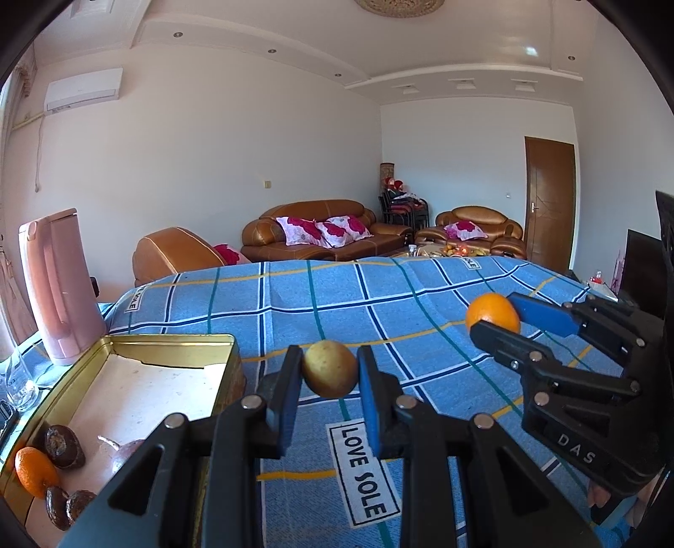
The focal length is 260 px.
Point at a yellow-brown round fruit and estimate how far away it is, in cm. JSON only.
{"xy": [328, 366], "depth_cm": 10.5}
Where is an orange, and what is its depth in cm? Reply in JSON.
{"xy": [495, 309], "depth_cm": 13.3}
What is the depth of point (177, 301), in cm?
35.5
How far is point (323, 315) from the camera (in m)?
0.359
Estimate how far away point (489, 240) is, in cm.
290.2
